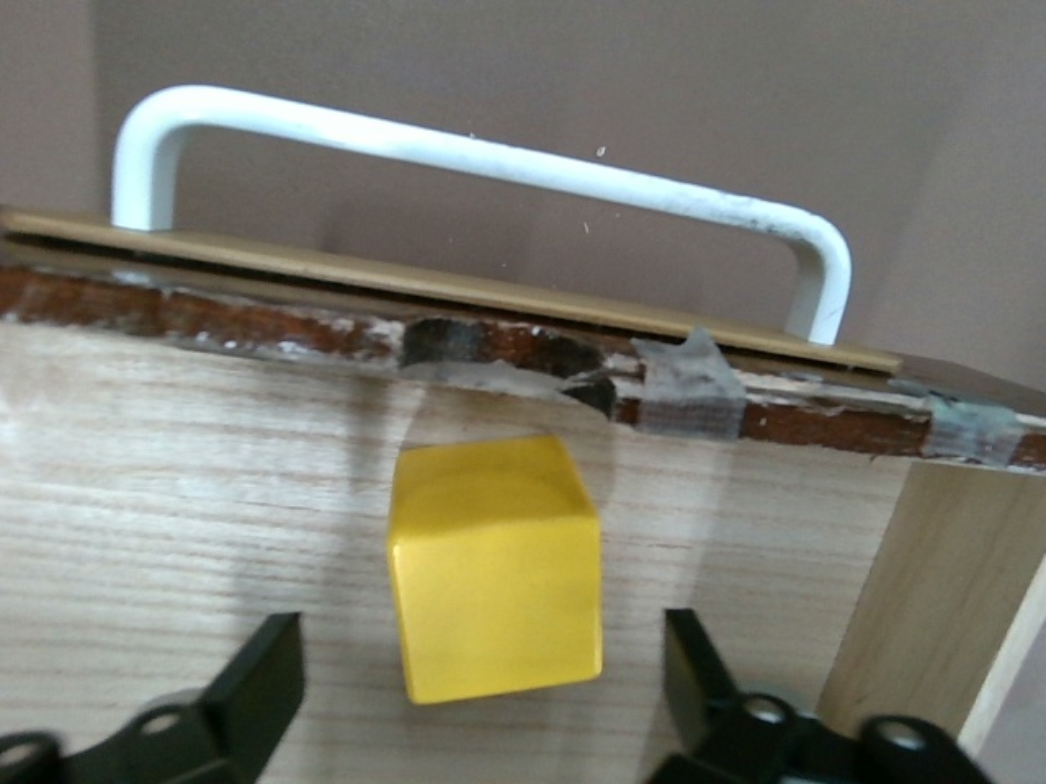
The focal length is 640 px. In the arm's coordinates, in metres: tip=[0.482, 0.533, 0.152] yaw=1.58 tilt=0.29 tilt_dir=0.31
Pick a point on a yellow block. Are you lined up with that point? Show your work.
Yellow block: at (496, 565)
Going straight down, the gripper lands at: (485, 624)
Gap right in the picture ≈ 0.003 m
Gap up in the picture ≈ 0.029 m
Picture right, in the arm's axes = (cos(yaw), sin(yaw)) = (cos(1.58), sin(1.58)) = (-0.009, 1.000)
Picture up, in the arm's axes = (-sin(yaw), cos(yaw)) = (-1.000, -0.009)
Move = gap right × picture right + gap up × picture up = 0.003 × (-0.009, 1.000) + 0.029 × (-1.000, -0.009) = (-0.029, 0.003) m
Goal = tip + move = (0.482, 0.533) + (-0.029, 0.003) = (0.453, 0.536) m
Distance to move = √((-0.029)² + 0.003²) = 0.029 m
Lined up (within 0.02 m)? 0.029 ≥ 0.02, so no
